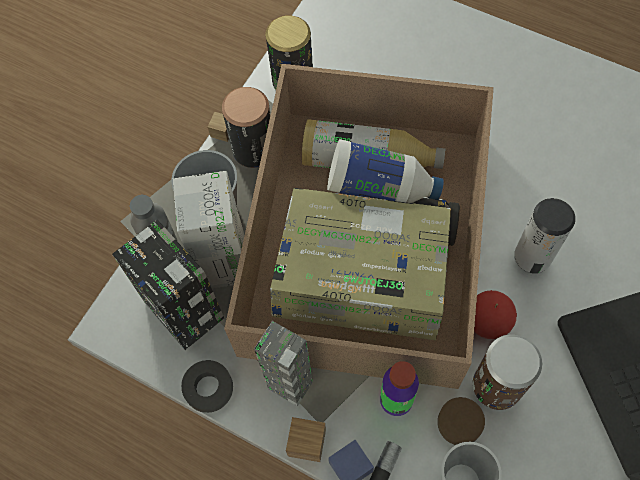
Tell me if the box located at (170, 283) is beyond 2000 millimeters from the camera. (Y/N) N
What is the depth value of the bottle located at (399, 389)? 941 millimeters
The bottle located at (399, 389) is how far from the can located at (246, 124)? 416 millimeters
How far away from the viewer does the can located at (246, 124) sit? 1091 millimeters
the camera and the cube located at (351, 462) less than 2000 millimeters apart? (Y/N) Y
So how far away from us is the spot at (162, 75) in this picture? 2023 millimeters
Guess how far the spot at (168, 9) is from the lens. 2112 millimeters
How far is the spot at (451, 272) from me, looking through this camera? 1117 millimeters
